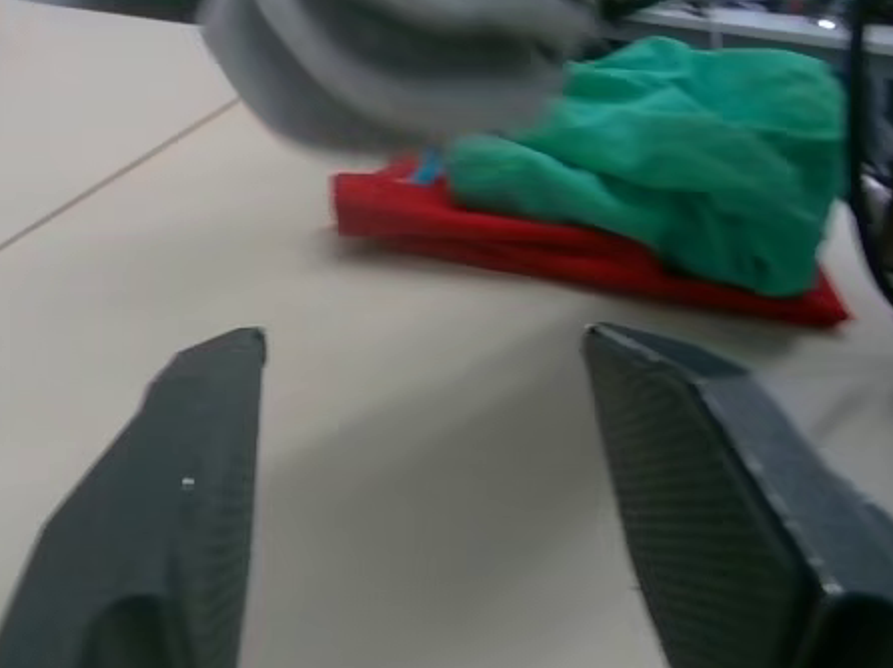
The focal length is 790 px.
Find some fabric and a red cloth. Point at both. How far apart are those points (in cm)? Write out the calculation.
Fabric: at (705, 157), depth: about 33.1 cm
Red cloth: at (415, 219), depth: about 35.6 cm
Gap in the image plane: about 12.4 cm
Depth gap = 35.6 - 33.1 = 2.5 cm
Total distance = sqrt(gap in the image plane^2 + depth gap^2) = sqrt(12.4^2 + 2.5^2) = 12.6 cm
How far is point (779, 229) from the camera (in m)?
0.32
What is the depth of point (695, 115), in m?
0.35
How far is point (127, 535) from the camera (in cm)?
5.9
